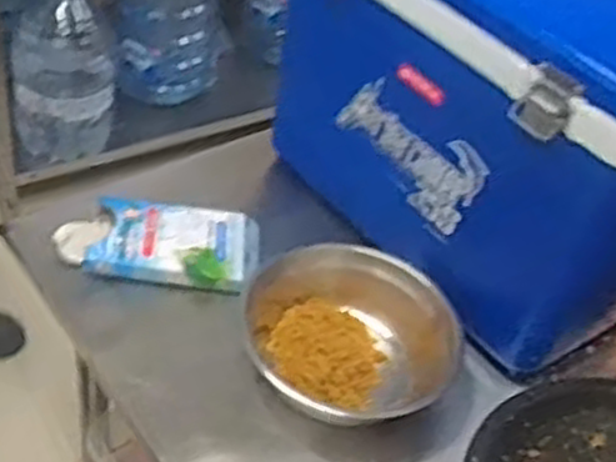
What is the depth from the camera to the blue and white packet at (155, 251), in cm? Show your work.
Opposite edges: (53, 233), (259, 255)
True size across the view: about 25.0 cm
Apparent size = sqrt((259 - 53)^2 + (255 - 233)^2) = 207 px
Focal length: about 910 px
Distance from the camera = focal length * true size / apparent size = 910 * 25.0 / 207 = 109.9 cm
